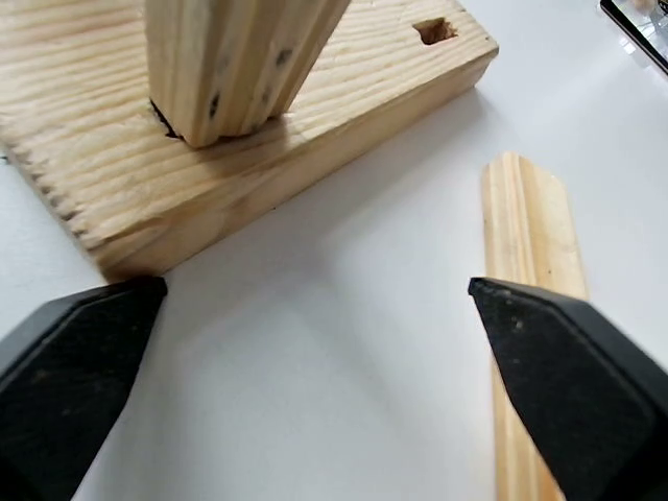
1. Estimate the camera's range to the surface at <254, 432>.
Roughly 87 mm
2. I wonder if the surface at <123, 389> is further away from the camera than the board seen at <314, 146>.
No
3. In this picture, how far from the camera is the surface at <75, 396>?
Roughly 63 mm
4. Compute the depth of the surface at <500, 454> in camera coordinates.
Roughly 110 mm
